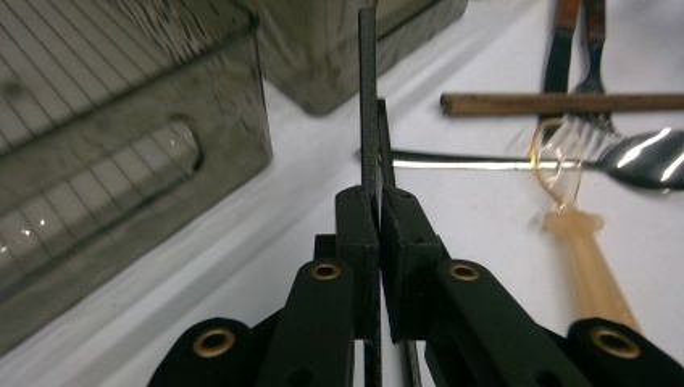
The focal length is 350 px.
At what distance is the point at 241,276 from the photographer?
0.482 feet

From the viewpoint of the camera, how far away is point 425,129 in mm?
193

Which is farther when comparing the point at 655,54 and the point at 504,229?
the point at 655,54

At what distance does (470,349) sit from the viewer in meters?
0.056

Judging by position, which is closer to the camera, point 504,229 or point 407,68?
point 504,229

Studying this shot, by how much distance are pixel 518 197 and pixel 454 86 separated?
7.9 cm

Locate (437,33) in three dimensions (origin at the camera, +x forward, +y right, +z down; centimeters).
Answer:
(23.5, 6.6, -10.8)

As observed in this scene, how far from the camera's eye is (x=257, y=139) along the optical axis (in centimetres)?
15.2

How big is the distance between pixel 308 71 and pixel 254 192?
0.063 m

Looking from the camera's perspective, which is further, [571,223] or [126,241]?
[571,223]

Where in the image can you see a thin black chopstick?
[367, 97]

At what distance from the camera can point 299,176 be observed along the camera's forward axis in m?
0.173

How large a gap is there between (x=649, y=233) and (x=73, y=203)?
0.242 meters

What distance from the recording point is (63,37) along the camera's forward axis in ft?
0.679

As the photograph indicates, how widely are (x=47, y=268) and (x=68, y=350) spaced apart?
0.125ft

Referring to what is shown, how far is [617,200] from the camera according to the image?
0.179 meters

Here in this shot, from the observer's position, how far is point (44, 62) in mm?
196

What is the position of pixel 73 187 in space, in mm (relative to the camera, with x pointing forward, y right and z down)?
(99, -76, -1)
